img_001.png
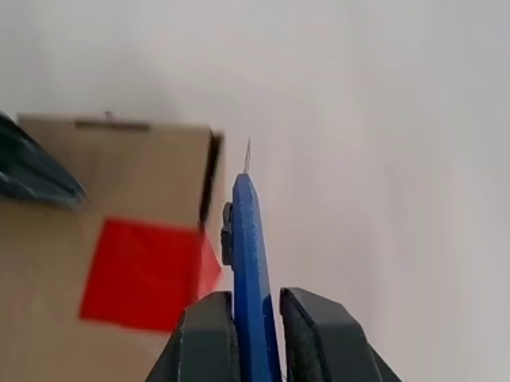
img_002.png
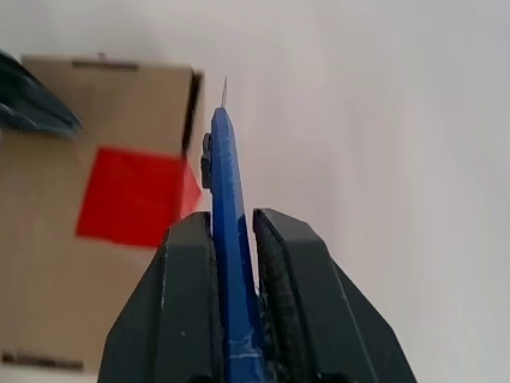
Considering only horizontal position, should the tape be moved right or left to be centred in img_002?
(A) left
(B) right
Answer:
B
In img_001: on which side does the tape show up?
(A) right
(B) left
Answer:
B
